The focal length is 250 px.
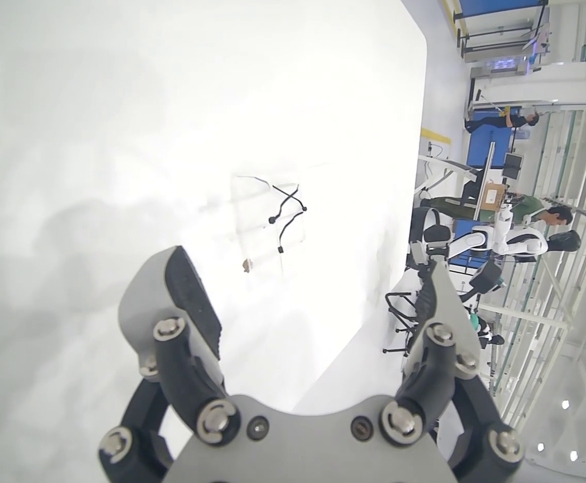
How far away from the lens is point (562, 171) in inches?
148.81

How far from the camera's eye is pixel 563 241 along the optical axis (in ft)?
6.013

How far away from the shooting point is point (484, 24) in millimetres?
2915

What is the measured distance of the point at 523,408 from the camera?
4.106 meters

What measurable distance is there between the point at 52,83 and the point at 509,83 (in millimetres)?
5682

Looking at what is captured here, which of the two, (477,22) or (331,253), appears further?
(477,22)

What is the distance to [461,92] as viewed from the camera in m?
3.708

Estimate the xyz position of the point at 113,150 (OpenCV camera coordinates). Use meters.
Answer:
(-0.100, -0.051, 0.142)

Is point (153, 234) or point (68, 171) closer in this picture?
point (68, 171)

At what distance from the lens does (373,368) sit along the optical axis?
260.8 cm

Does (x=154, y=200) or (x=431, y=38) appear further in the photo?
(x=431, y=38)

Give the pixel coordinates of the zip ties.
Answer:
(290, 222)

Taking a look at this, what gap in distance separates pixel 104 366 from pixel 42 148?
125 millimetres

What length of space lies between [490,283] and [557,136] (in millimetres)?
5761

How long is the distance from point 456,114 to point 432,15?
171.0 centimetres

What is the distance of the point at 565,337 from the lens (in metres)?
3.804

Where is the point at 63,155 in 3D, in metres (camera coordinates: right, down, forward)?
(-0.114, -0.043, 0.126)

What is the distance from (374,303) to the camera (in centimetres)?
54.5
